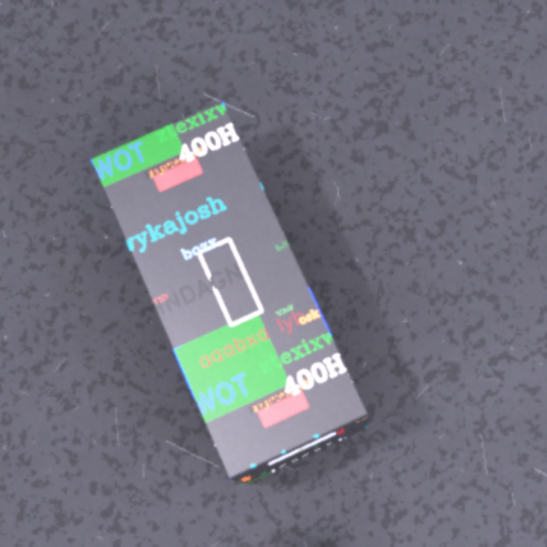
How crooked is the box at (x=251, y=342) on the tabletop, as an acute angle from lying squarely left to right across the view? 66°
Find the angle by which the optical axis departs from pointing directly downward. 13°
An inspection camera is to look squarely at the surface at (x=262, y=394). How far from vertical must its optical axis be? 0°
